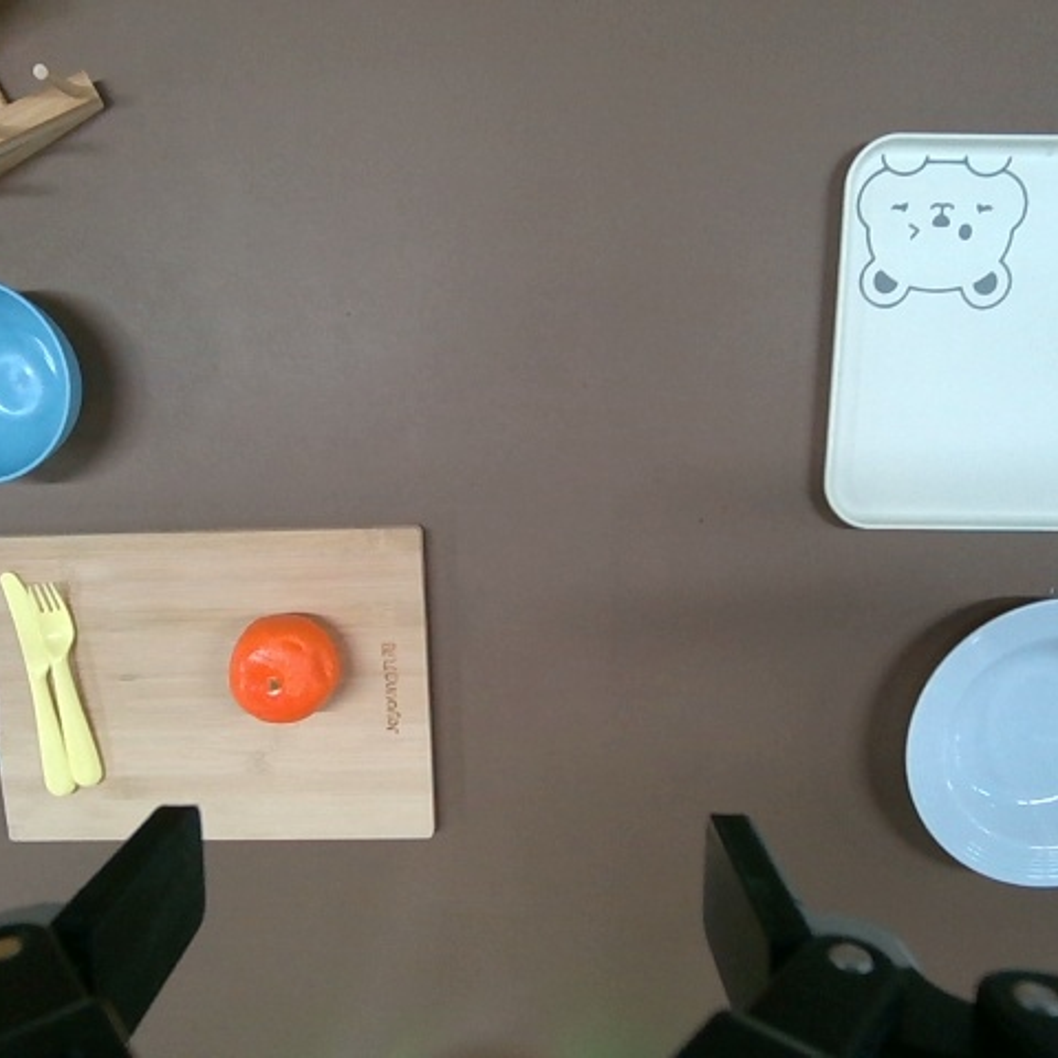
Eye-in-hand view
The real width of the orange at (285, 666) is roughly 7.3 cm.
